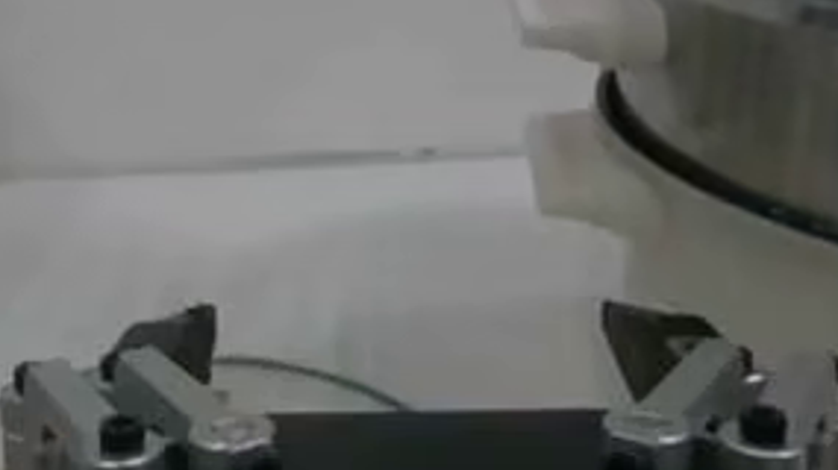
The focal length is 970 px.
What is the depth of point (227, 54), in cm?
71.1
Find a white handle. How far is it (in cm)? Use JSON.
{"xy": [583, 13], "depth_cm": 31.2}
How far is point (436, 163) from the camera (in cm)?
71.5
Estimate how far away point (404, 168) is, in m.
0.713
